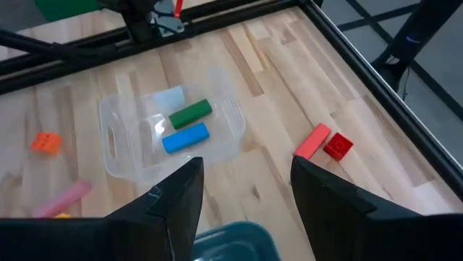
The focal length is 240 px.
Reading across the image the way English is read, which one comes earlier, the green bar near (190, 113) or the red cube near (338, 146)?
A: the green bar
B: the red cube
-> A
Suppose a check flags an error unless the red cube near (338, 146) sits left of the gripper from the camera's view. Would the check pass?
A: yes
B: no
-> B
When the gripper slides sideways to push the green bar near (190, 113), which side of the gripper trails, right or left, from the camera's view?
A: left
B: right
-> B
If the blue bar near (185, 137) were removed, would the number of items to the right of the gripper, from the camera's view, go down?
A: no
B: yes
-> A
